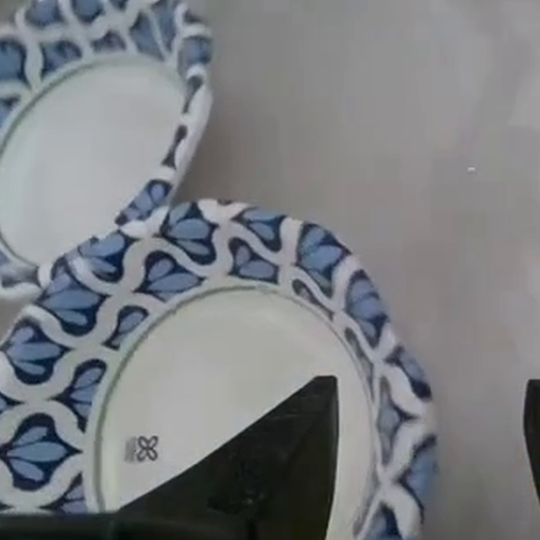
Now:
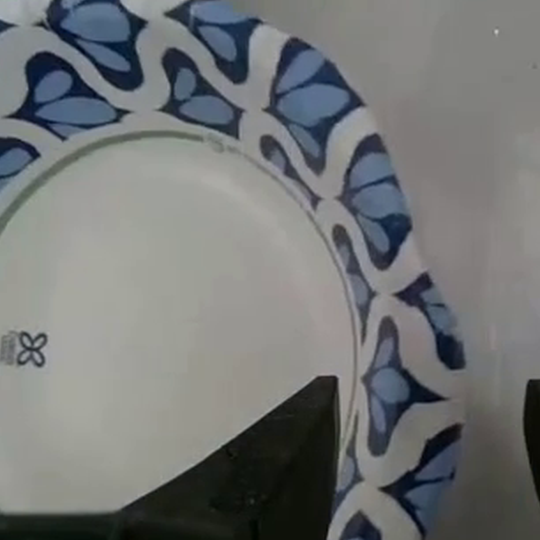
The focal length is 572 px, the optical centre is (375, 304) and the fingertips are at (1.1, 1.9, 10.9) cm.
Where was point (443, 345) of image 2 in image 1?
[415, 386]
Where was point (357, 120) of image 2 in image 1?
[348, 262]
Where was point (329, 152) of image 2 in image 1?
[334, 283]
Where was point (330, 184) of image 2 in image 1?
[337, 302]
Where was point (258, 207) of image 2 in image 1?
[296, 329]
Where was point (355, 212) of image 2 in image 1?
[354, 317]
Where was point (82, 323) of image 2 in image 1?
[182, 426]
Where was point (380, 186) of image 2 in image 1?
[367, 299]
